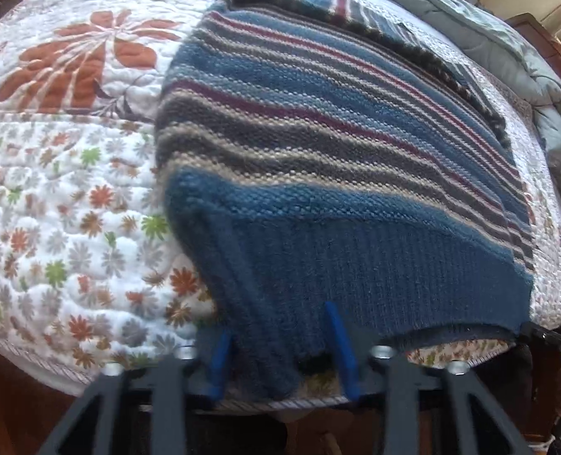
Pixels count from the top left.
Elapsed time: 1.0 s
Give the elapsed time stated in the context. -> 1.0 s
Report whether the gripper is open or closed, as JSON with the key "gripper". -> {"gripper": "open"}
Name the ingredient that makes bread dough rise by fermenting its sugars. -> Yeast
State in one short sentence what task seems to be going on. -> The gripper seems to be handling a knitted garment on a bed, perhaps to fold it.
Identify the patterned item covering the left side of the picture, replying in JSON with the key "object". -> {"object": "floral quilt"}
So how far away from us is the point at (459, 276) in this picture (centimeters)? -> Somewhere near 17.3 centimeters.
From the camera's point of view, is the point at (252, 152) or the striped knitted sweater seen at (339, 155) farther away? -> The striped knitted sweater seen at (339, 155) is the farther one.
